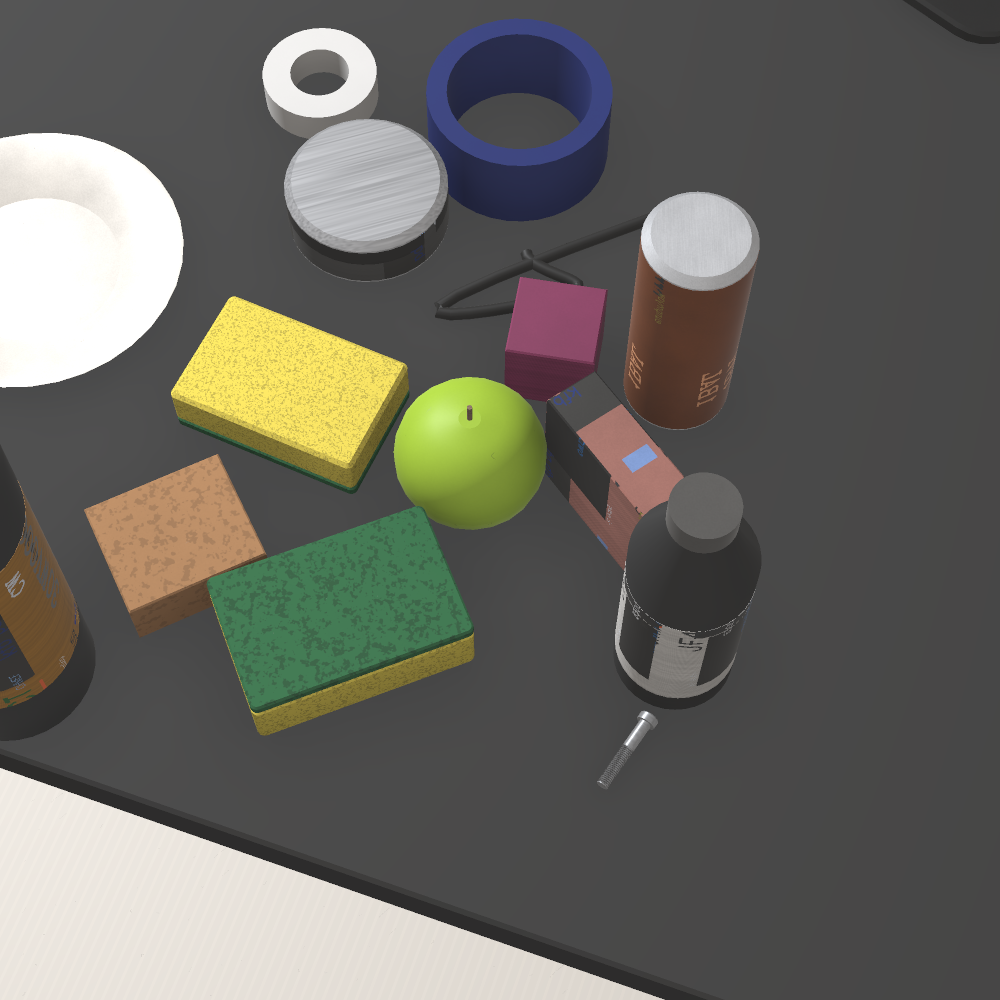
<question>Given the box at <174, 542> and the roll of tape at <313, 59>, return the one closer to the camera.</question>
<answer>Measured from the camera, the closer of the box at <174, 542> and the roll of tape at <313, 59> is the box.</answer>
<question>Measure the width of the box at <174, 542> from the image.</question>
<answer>The box at <174, 542> is approximately 2.7 inches in width.</answer>
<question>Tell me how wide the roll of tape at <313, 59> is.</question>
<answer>The width of the roll of tape at <313, 59> is 2.5 inches.</answer>
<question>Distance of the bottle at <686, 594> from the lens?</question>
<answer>The bottle at <686, 594> appears at a camera distance of 30.4 inches.</answer>
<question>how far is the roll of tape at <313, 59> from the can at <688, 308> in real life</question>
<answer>A straight line from the can at <688, 308> to the roll of tape at <313, 59> would be 12.3 inches long.</answer>
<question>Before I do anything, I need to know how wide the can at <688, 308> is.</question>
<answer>The width of the can at <688, 308> is 2.0 inches.</answer>
